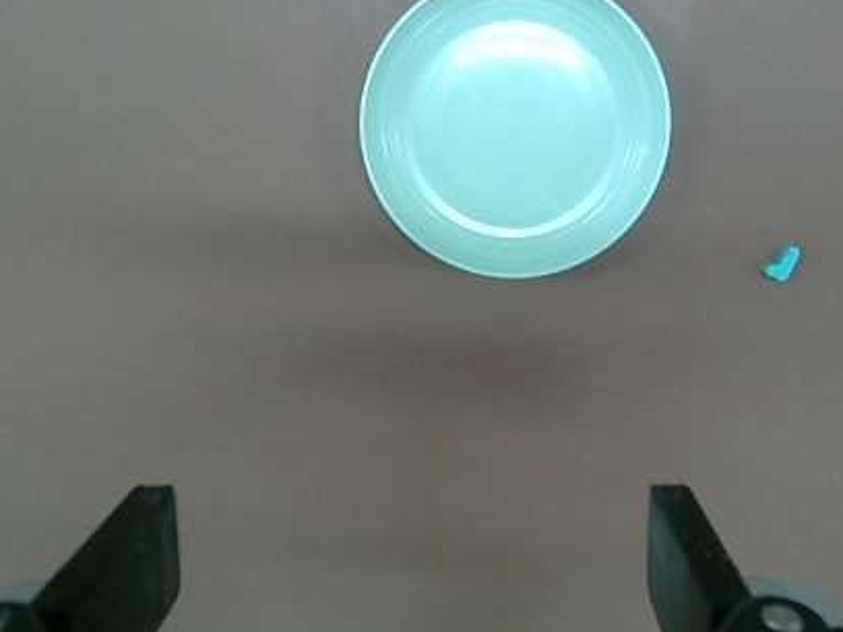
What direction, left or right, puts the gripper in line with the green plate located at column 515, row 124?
right
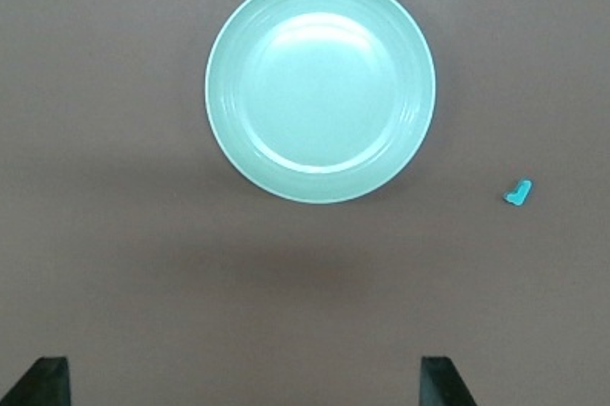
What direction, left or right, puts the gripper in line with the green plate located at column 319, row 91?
right
